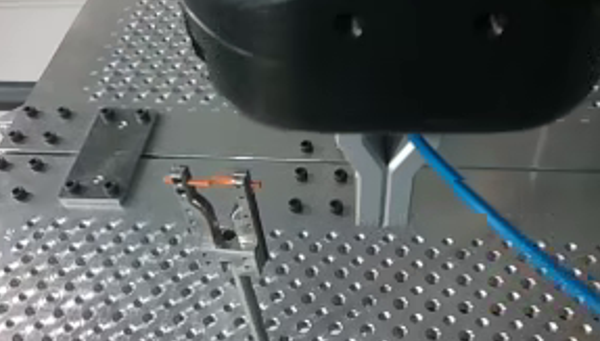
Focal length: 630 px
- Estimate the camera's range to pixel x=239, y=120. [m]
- It's roughly 0.530 meters from the lens.
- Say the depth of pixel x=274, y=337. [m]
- Depth: 0.392 meters.
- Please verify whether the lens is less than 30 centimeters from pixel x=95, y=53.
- no
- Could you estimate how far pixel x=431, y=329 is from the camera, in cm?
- The depth is 38.5 centimeters.
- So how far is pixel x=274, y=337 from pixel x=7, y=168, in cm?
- It comes to 27.2 centimeters.
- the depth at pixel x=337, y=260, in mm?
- Roughly 425 millimeters.
